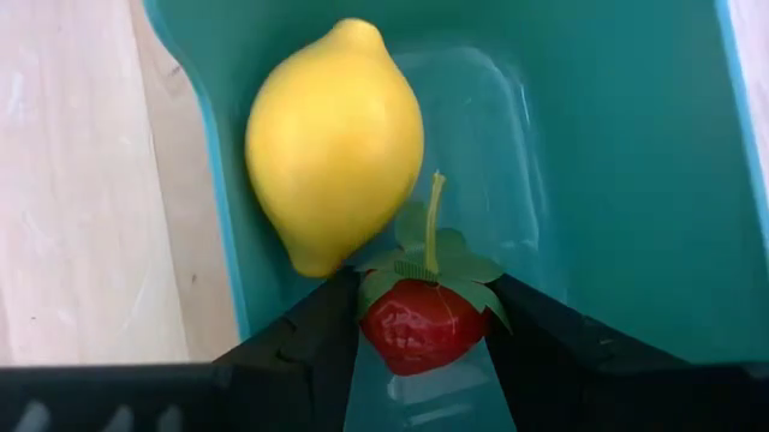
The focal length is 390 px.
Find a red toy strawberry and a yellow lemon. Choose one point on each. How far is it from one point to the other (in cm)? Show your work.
Red toy strawberry: at (428, 300), depth ≈ 8.4 cm
Yellow lemon: at (334, 136), depth ≈ 8.7 cm
Offset across the image ≈ 4.2 cm
Depth offset = 8.7 - 8.4 = 0.3 cm
Total distance = √(offset across the image² + depth offset²) = √(4.2² + 0.3²) = 4.2 cm
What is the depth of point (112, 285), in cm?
11.1
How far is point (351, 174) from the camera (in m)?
0.09
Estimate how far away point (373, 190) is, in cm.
9.1
